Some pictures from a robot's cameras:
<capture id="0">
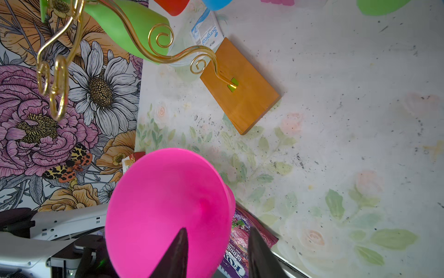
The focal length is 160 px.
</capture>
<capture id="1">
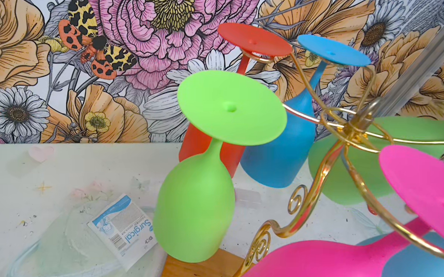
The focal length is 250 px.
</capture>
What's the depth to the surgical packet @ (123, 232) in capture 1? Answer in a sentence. The camera sees the surgical packet @ (123, 232) in capture 1 at a depth of 41.8 cm.
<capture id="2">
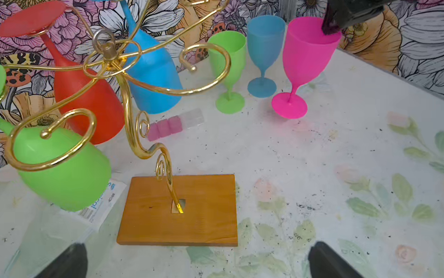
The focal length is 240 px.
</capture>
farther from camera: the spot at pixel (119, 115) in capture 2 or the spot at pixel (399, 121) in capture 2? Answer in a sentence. Of the spot at pixel (119, 115) in capture 2 and the spot at pixel (399, 121) in capture 2, the more distant from the viewpoint is the spot at pixel (399, 121) in capture 2.
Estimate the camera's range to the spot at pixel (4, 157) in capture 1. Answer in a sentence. The spot at pixel (4, 157) in capture 1 has a depth from the camera of 43.6 cm.
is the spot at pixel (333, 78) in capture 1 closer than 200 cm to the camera yes
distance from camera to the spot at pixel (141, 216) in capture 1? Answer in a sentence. The depth of the spot at pixel (141, 216) in capture 1 is 45.2 cm.
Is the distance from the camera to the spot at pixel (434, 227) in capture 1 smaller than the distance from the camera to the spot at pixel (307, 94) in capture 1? yes
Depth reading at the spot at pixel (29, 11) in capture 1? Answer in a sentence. From the lens, the spot at pixel (29, 11) in capture 1 is about 38.1 cm away.
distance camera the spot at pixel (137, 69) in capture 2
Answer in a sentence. From where the picture was taken, the spot at pixel (137, 69) in capture 2 is about 32.1 cm away.
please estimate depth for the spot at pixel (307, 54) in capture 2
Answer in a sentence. The spot at pixel (307, 54) in capture 2 sits 39.3 cm from the camera.
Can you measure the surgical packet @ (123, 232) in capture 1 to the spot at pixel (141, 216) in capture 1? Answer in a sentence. The distance of the surgical packet @ (123, 232) in capture 1 from the spot at pixel (141, 216) in capture 1 is about 4.5 cm.
